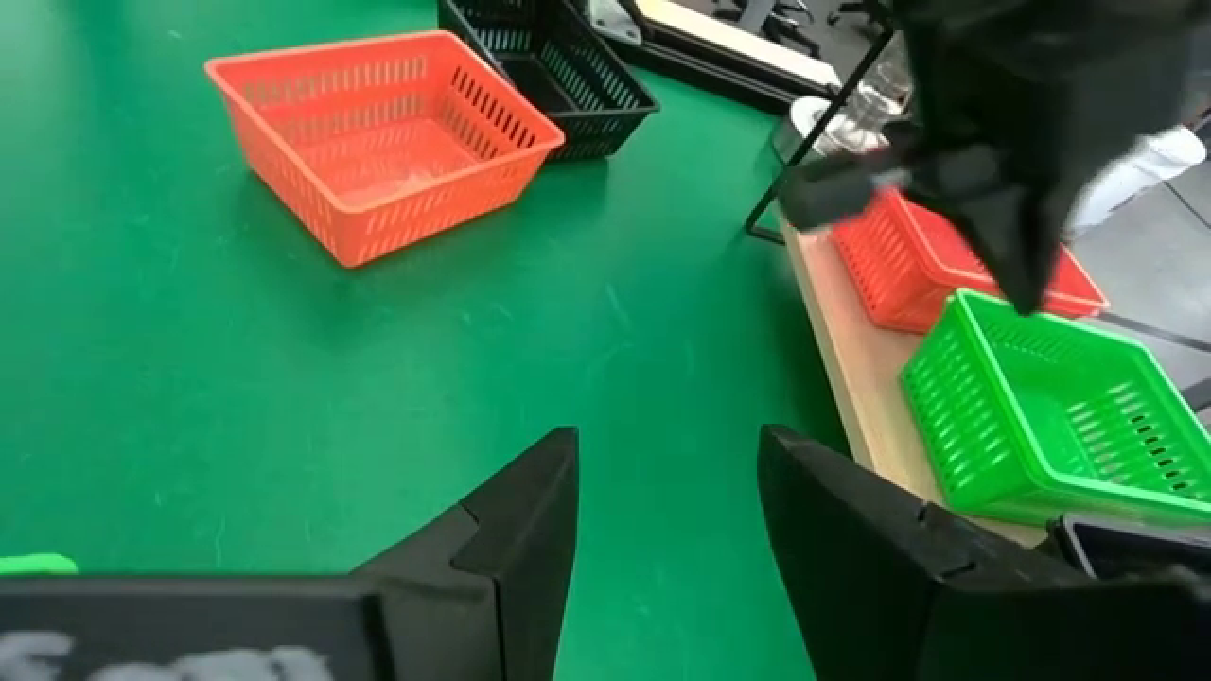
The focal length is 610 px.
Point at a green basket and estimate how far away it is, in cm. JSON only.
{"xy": [1062, 428], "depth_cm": 37.5}
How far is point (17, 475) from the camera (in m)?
0.212
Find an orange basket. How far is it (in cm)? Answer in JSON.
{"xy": [392, 139], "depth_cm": 38.4}
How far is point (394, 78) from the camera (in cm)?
37.1
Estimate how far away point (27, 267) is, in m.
0.256
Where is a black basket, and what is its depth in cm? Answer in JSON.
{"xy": [532, 36], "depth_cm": 49.3}
